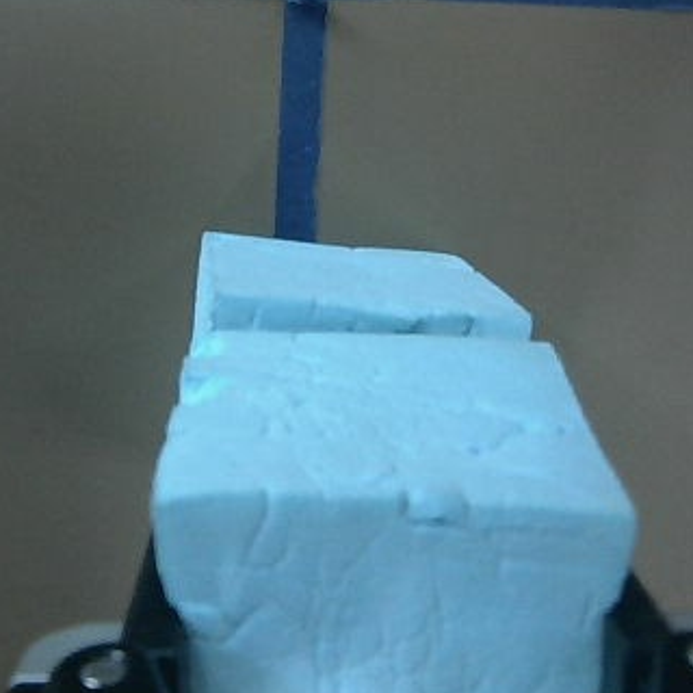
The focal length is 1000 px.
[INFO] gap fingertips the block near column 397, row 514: 4.4 centimetres.
